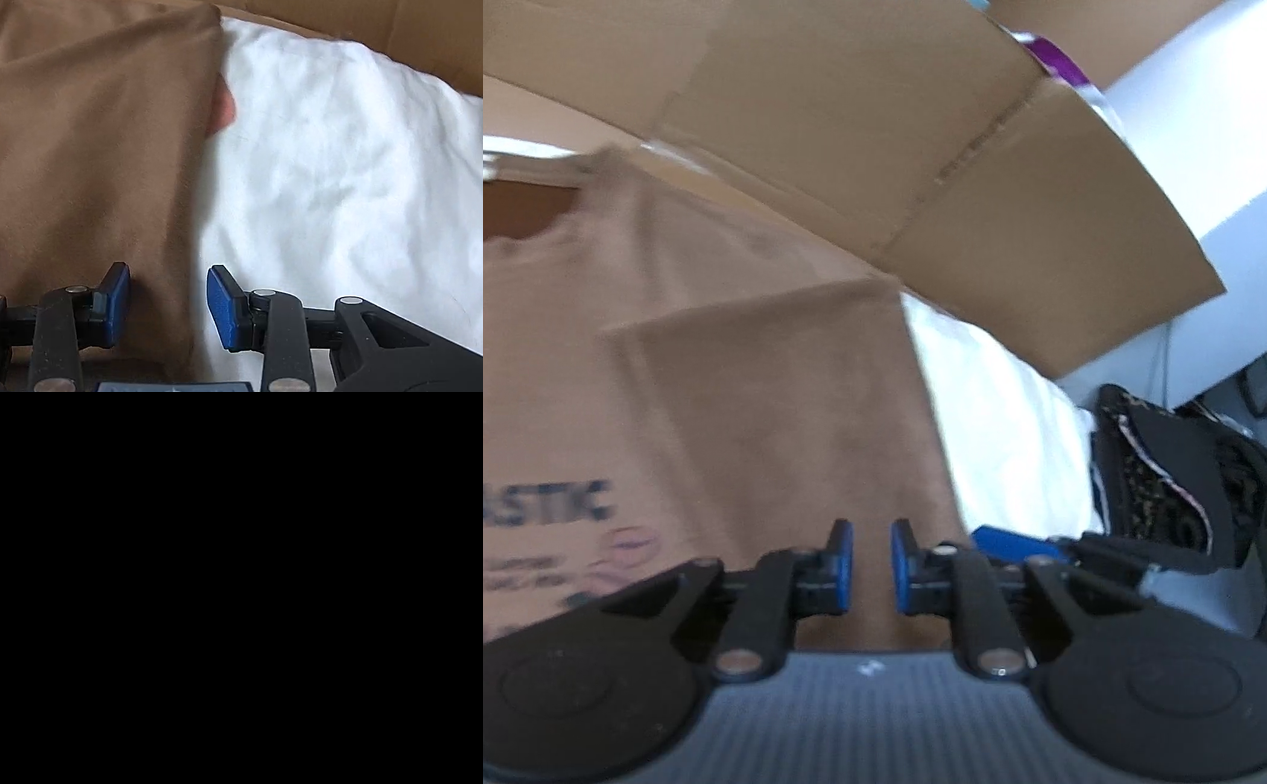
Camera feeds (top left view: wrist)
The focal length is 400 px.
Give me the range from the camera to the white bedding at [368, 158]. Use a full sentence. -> Along the camera's viewing axis, the white bedding at [368, 158] is 20.1 centimeters out.
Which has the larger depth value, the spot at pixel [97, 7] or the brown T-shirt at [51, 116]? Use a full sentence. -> Between the brown T-shirt at [51, 116] and the spot at pixel [97, 7], the one that lies farther from the camera is the spot at pixel [97, 7].
